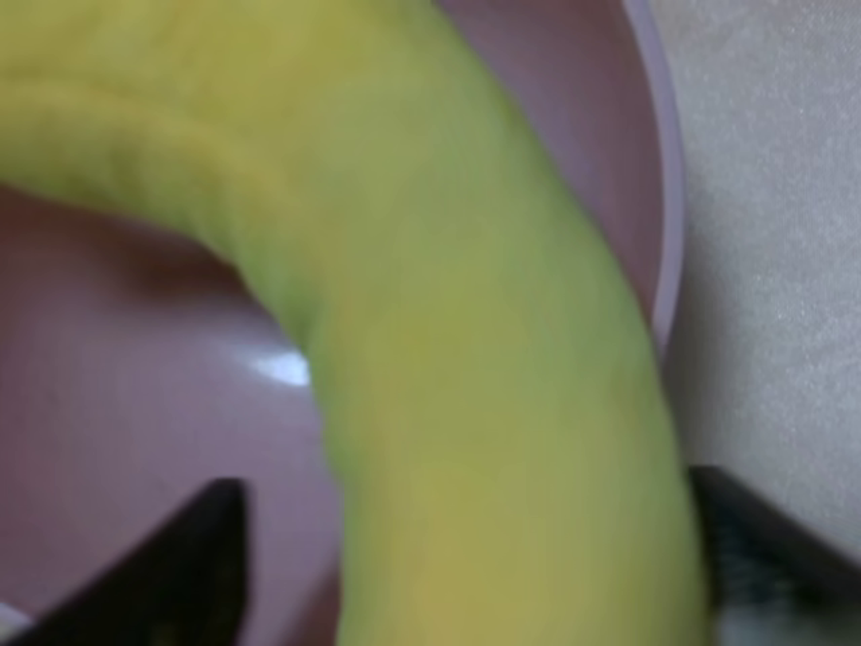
Looking through the wrist camera, do I go up or down to face the banana @ (444, 337) head-on? Up.
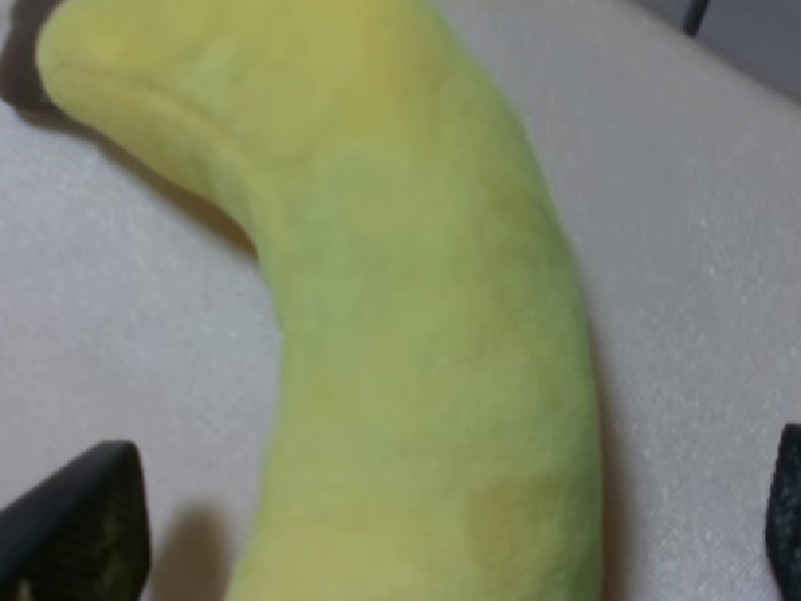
Looking through the wrist camera, do I go up or down to face the banana @ (417, 309) head-on? Up.
